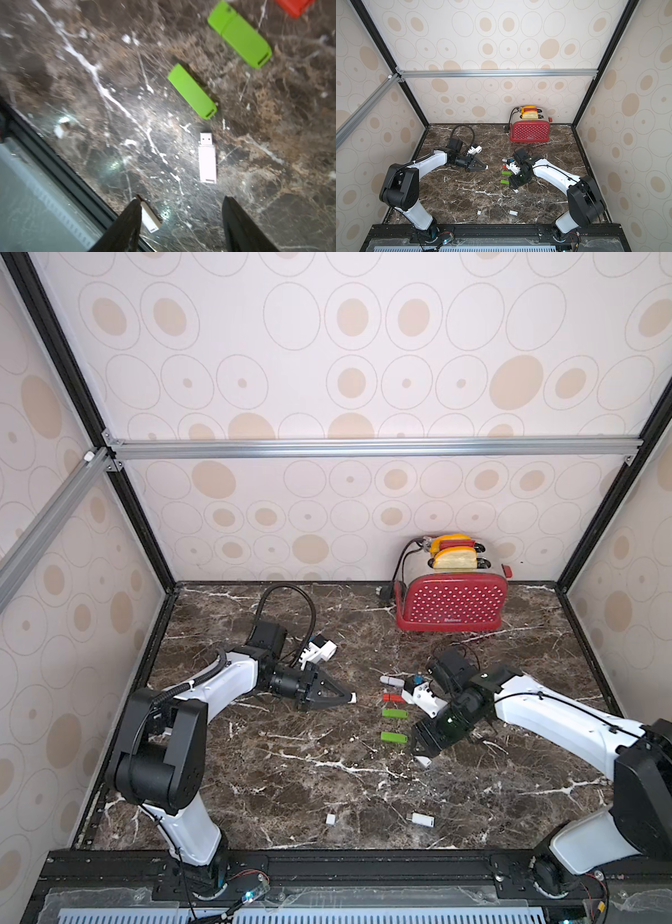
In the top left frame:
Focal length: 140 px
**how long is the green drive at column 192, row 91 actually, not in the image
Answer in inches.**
approximately 2.3 inches

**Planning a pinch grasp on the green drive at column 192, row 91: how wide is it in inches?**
approximately 0.7 inches

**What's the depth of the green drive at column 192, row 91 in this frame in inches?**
approximately 5.5 inches

